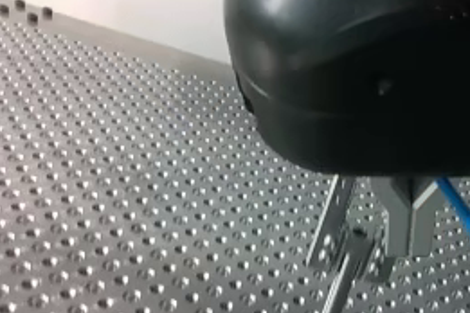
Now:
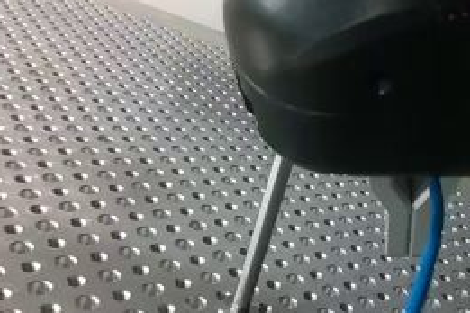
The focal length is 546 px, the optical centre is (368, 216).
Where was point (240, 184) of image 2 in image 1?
[273, 264]
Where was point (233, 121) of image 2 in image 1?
[256, 183]
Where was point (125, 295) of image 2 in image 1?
out of view
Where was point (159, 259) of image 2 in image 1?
out of view
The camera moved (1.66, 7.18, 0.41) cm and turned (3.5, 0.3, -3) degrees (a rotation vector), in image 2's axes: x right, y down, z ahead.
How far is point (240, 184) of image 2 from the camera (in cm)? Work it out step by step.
Same point in image 1: (273, 264)
Lens distortion: small
Corrected for the turn = (273, 264) rotated by (-3.5, -0.3, 3) degrees = (266, 293)
Shift in y = 293 - 184 = 109 px
Pixels from centre = 293 - 216 = 77 px
Depth = (focal length * move down - pixels from centre * move ahead) / shift = (546 * 7.18 - 77 * 0.41) / 109 = (3920.28 - 31.57) / 109 = 3888.71 / 109 = 35.7 cm
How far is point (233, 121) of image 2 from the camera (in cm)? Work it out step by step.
Same point in image 1: (256, 183)
Lens distortion: small
Corrected for the turn = (256, 183) rotated by (-3.5, -0.3, 3) degrees = (254, 210)
Shift in y = 210 - 121 = 89 px
Pixels from centre = 210 - 216 = -6 px
Depth = (focal length * move down - pixels from centre * move ahead) / shift = (546 * 7.18 - (-6) * 0.41) / 89 = (3920.28 - (-2.46)) / 89 = 3922.74 / 89 = 44.1 cm
